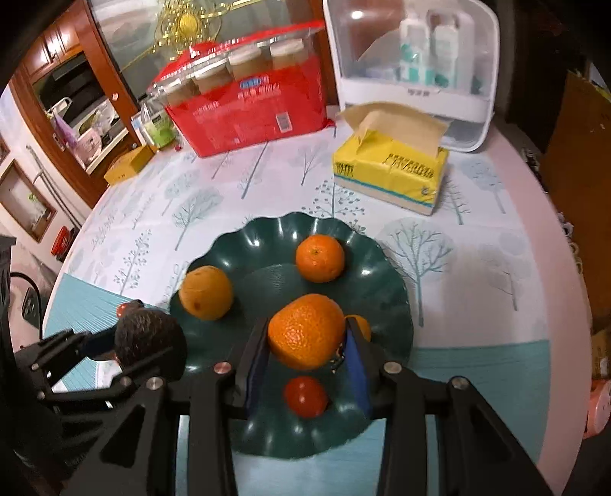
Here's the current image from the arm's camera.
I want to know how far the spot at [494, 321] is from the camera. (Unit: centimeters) 17.0
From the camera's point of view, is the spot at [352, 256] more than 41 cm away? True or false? false
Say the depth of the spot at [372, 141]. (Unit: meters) 0.237
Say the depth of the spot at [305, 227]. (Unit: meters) 0.244
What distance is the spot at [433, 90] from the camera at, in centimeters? 21.8
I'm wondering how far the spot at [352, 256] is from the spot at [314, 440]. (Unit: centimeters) 16.8
